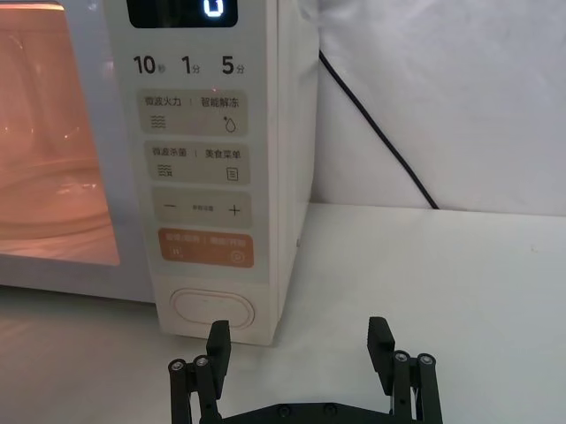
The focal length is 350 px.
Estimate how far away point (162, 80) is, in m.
0.171
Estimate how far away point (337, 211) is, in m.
0.470
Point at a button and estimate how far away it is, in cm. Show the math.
Pixel: (211, 309)
Edge pixels: (170, 303), (254, 313)
Apparent size = √((254 − 170)² + (313 − 303)²) = 85 px
Actual size ≈ 5.7 cm
Distance from the camera = focal length × actual size ÷ apparent size = 350 × 5.7 ÷ 85 = 23.5 cm
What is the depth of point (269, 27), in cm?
15.6
